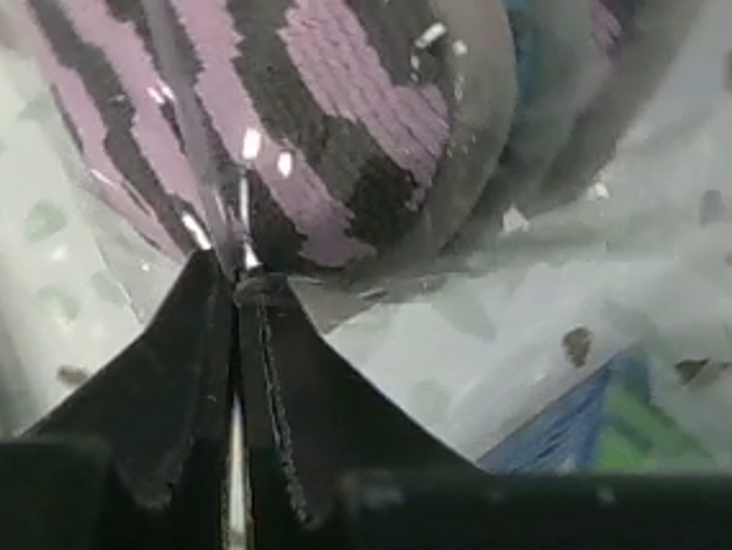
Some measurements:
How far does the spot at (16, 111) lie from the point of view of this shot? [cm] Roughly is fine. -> 26 centimeters
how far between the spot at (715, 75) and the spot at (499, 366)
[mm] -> 85 millimeters
